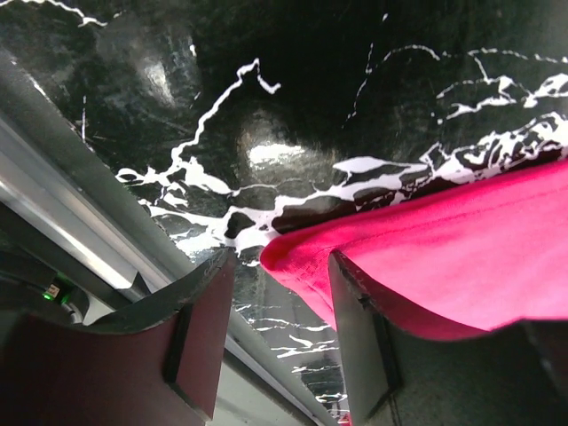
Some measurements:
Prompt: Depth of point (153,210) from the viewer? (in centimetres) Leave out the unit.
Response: 13.5

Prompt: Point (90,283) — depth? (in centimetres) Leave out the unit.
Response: 17.2

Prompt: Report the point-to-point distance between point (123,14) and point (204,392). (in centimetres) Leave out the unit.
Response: 10.2

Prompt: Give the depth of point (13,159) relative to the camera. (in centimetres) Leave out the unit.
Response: 13.1

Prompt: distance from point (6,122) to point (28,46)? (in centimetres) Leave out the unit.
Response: 5.2

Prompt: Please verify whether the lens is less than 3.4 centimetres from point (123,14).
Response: nope

